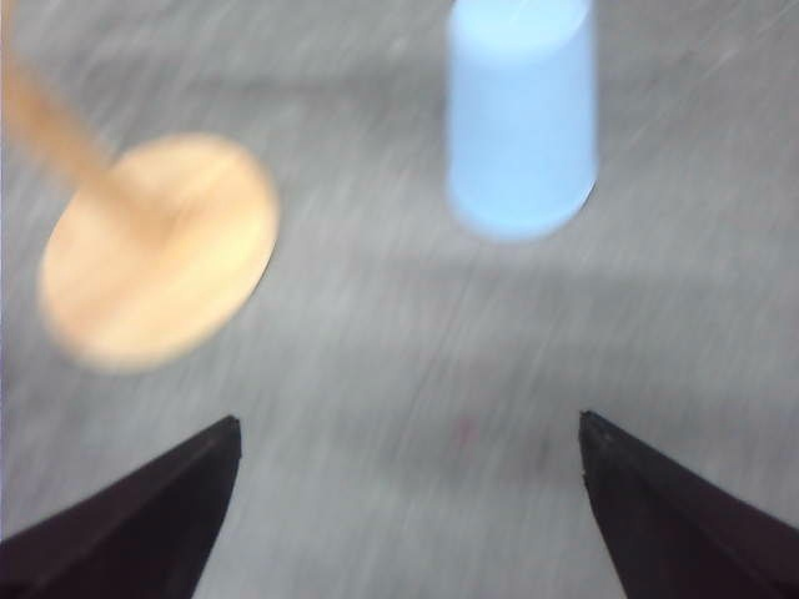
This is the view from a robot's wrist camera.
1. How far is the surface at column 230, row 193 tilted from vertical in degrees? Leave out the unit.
88
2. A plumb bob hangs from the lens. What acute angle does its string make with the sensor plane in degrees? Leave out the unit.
62
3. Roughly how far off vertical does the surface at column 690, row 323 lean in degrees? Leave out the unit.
90
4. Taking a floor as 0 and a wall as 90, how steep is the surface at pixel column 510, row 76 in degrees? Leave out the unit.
80
